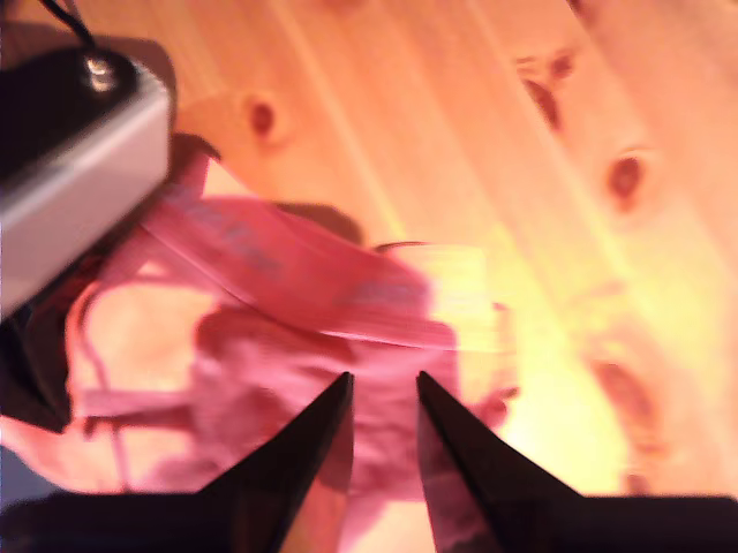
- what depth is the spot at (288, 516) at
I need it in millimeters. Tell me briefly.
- Estimated at 73 millimeters.
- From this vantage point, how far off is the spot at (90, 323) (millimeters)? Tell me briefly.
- It's roughly 206 millimeters from the lens.
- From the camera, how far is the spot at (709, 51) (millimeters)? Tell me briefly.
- It's about 284 millimeters away.
